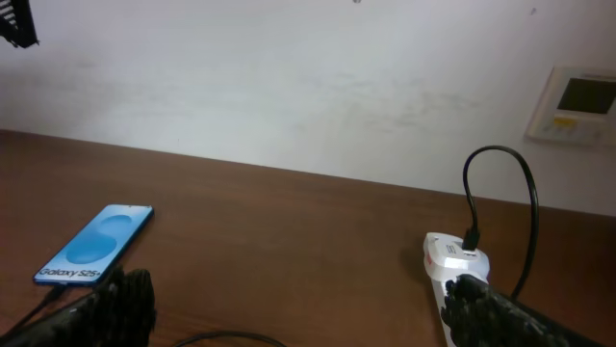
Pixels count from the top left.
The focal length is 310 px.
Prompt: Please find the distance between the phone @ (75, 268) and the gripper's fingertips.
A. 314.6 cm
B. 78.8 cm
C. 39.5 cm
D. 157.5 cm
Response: C.

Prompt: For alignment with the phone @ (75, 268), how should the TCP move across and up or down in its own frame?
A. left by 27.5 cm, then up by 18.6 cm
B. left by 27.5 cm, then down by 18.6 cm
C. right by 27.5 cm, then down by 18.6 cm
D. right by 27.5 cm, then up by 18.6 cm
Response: B.

